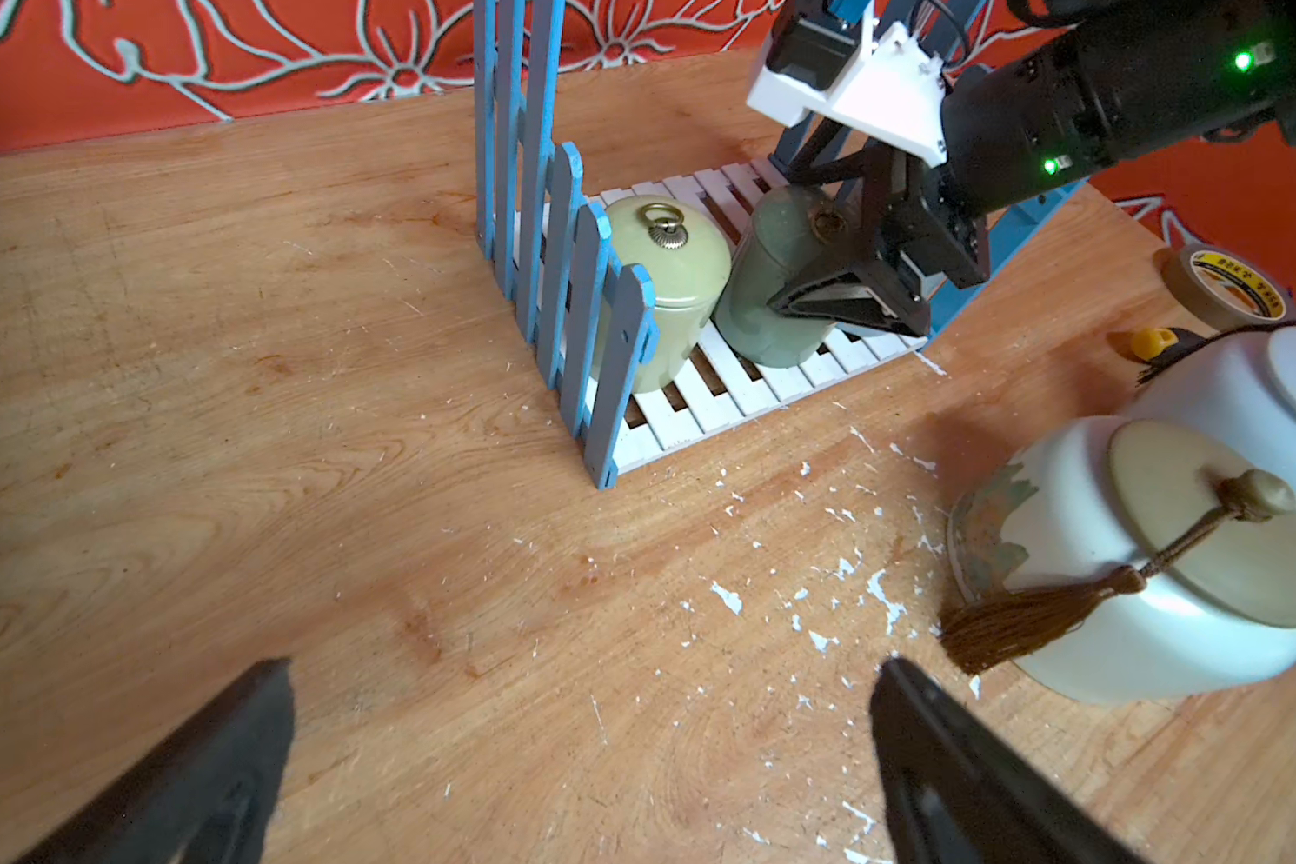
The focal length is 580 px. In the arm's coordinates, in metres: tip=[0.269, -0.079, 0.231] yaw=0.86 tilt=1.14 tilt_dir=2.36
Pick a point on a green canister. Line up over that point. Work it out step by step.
Green canister: pixel (794, 221)
Where the gripper would land: (508, 786)
Offset right in the picture ≈ 0.149 m
Offset up in the picture ≈ 0.253 m
Picture right, in the arm's axes = (cos(yaw), sin(yaw)) = (cos(0.86), sin(0.86)) = (0.652, 0.758)
Picture up, in the arm's axes = (-sin(yaw), cos(yaw)) = (-0.758, 0.652)
Move = offset right * picture right + offset up * picture up = 0.149 * (0.652, 0.758) + 0.253 * (-0.758, 0.652) = (-0.095, 0.278) m
New position = tip + move = (0.269, -0.079) + (-0.095, 0.278) = (0.174, 0.199) m
Distance to move = sqrt((-0.095)^2 + 0.278^2) = 0.294 m
Lined up before the move (within 0.02 m)? 0.294 >= 0.02, so no
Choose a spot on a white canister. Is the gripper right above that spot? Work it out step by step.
White canister: pixel (1101, 492)
Where the gripper would land: (508, 786)
Offset right in the picture ≈ 0.280 m
Offset up in the picture ≈ 0.106 m
Picture right, in the arm's axes = (cos(yaw), sin(yaw)) = (cos(0.86), sin(0.86)) = (0.652, 0.758)
Picture up, in the arm's axes = (-sin(yaw), cos(yaw)) = (-0.758, 0.652)
Move = offset right * picture right + offset up * picture up = 0.280 * (0.652, 0.758) + 0.106 * (-0.758, 0.652) = (0.102, 0.281) m
New position = tip + move = (0.269, -0.079) + (0.102, 0.281) = (0.371, 0.202) m
Distance to move = sqrt(0.102^2 + 0.281^2) = 0.299 m
Lined up (within 0.02 m)? 0.299 >= 0.02, so no
